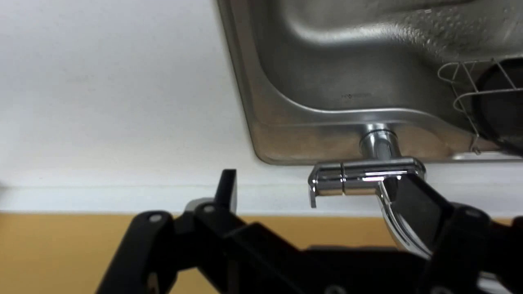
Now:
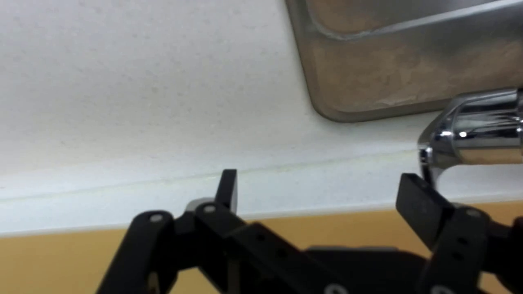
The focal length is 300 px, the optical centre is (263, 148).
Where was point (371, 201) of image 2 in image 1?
[282, 211]
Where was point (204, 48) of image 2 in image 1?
[201, 121]
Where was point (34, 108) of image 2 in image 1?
[94, 132]
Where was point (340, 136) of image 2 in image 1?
[270, 172]
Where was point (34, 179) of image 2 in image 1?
[66, 173]
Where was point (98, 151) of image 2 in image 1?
[121, 161]
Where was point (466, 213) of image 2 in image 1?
on the gripper
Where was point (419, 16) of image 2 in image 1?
[305, 121]
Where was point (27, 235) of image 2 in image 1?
[50, 212]
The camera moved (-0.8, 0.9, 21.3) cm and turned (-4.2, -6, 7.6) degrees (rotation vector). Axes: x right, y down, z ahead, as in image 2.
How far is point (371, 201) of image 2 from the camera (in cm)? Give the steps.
Match in image 1: (282, 211)
Lens distortion: small
Without the rotation = (282, 211) rotated by (4.2, 6, -7.6) degrees = (320, 184)
Parallax in x = 320 - 371 = -51 px
Pixels from centre = 320 - 263 = 57 px
Depth = (focal length · move right - pixels from centre · move ahead) / parallax = (300 · (-0.8) - 57 · 21.3) / (-51) = (-240 - 1214.1) / (-51) = -1454.1 / (-51) = 28.5 cm
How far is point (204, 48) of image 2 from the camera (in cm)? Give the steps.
Match in image 1: (201, 121)
Lens distortion: small
Without the rotation = (201, 121) rotated by (4.2, 6, -7.6) degrees = (228, 106)
Parallax in y = 106 - 48 = 58 px
Pixels from centre = 106 - 148 = -42 px
Depth = (focal length · move down - pixels from centre · move ahead) / parallax = (300 · 0.9 - (-42) · 21.3) / 58 = (270 - (-894.6)) / 58 = 1164.6 / 58 = 20.1 cm
